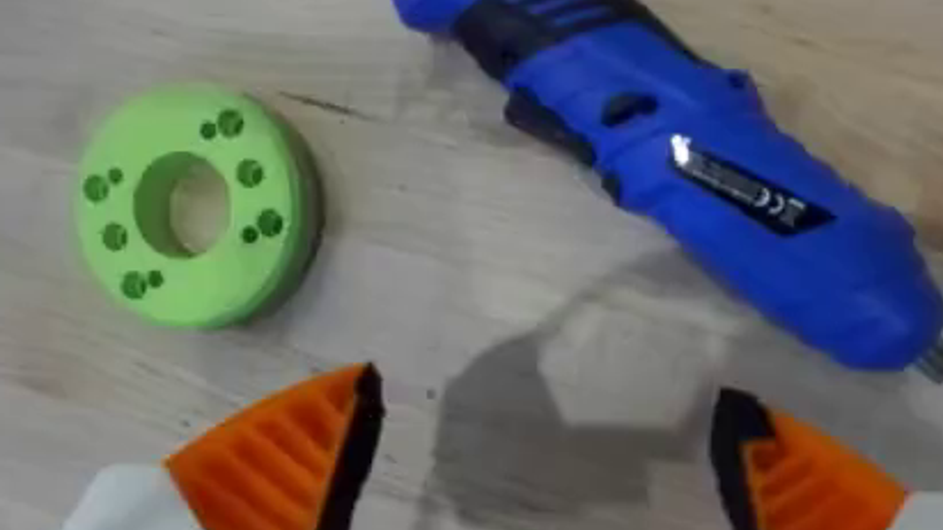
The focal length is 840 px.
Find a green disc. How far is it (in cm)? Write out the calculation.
Pixel: (184, 122)
Edge pixels: (76, 206), (317, 206)
Span in the image = 317 - 76 = 241 px
Actual span ≈ 9.0 cm
Distance from the camera = focal length · actual span / span in the image = 840 · 9.0 / 241 = 31.4 cm
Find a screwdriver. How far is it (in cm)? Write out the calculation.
Pixel: (652, 115)
Edge pixels: (661, 223), (758, 95)
Span in the image = √((758 - 661)² + (223 - 95)²) = 161 px
Actual span ≈ 4.9 cm
Distance from the camera = focal length · actual span / span in the image = 840 · 4.9 / 161 = 25.6 cm
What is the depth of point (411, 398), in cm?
31.1
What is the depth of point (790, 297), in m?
0.25
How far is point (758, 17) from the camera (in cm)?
28.6
